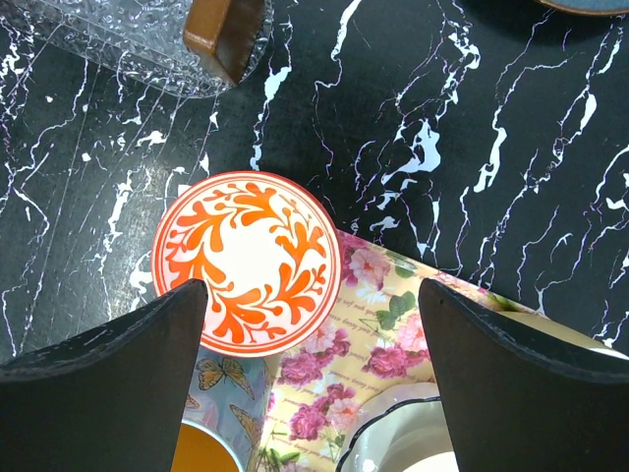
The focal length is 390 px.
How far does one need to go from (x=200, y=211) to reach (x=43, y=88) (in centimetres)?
16.5

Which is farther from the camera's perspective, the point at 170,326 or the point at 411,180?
the point at 411,180

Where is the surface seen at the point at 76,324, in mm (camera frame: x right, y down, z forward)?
(-198, 69, 311)

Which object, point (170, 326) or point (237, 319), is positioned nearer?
point (170, 326)

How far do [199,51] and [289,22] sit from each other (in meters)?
0.101

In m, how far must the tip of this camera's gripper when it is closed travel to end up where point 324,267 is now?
0.100

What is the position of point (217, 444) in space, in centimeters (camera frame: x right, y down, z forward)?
(-5.6, 11.5, 21.4)

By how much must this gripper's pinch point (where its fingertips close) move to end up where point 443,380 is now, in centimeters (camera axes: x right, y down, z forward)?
(4.2, 2.5, -2.8)

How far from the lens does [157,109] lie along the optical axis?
0.288 m

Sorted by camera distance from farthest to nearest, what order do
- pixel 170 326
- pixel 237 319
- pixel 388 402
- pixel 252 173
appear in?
pixel 388 402 > pixel 237 319 > pixel 252 173 > pixel 170 326

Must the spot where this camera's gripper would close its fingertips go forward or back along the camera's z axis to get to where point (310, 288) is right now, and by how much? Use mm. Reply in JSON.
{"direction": "forward", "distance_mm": 114}

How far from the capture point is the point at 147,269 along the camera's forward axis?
305 millimetres

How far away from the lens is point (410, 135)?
29.5 centimetres

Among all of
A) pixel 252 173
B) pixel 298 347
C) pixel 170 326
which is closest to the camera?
pixel 170 326

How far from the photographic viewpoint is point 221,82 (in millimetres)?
278

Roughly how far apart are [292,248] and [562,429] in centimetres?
21.9

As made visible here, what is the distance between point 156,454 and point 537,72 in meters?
0.338

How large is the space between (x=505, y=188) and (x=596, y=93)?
9.8cm

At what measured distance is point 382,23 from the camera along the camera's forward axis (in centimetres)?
28.3

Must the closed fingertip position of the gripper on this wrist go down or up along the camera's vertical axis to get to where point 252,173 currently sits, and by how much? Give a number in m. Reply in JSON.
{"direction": "up", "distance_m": 0.058}

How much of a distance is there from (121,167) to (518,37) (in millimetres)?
317

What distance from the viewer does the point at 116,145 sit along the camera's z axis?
0.956ft

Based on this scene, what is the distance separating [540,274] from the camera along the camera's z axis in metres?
0.313

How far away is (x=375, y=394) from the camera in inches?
12.57

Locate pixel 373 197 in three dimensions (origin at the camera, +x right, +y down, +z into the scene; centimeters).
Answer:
(4.3, -3.4, 30.1)

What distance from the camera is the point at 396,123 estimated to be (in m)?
0.294

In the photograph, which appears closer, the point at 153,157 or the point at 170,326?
the point at 170,326
